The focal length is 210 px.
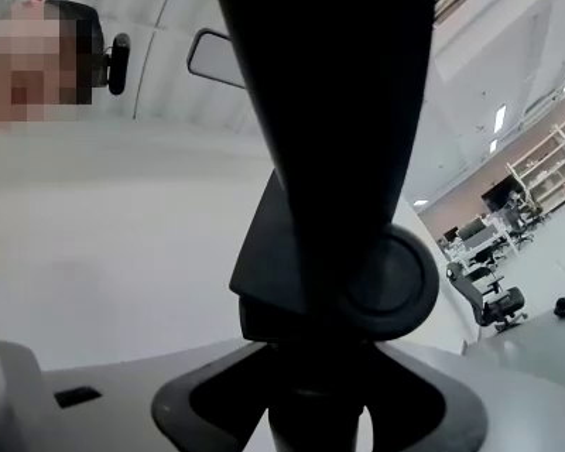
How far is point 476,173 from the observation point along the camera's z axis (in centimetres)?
484.6

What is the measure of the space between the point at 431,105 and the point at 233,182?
7.793 feet

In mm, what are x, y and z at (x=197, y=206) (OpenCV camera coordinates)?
(-414, -92, 1027)

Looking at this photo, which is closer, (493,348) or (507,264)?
(493,348)

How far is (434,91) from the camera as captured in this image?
164.4 centimetres

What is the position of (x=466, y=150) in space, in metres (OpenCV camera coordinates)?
(4.152, -1.826, 3.643)

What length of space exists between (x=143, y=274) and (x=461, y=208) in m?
7.631

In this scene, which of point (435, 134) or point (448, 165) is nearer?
point (435, 134)

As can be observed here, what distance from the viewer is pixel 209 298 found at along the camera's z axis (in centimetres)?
80.6

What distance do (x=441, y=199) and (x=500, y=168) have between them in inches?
84.97

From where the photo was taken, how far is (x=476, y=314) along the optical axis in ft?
5.347

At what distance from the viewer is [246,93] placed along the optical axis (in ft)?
4.384

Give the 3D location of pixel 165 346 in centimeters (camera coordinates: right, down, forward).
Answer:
(-40.1, 39.2, 63.1)

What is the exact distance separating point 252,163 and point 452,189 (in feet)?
22.718

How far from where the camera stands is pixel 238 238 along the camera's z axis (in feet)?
3.431

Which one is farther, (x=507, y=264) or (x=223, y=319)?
(x=507, y=264)

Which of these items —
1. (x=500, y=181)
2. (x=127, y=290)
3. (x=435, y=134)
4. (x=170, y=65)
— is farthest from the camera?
(x=500, y=181)

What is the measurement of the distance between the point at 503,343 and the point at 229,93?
9.870ft

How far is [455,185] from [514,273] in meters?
3.824

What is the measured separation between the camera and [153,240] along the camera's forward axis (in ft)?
2.701

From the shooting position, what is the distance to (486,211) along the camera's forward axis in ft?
15.354

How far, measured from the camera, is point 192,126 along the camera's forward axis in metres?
1.361

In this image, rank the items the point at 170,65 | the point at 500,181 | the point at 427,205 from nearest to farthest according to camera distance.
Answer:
the point at 170,65
the point at 500,181
the point at 427,205
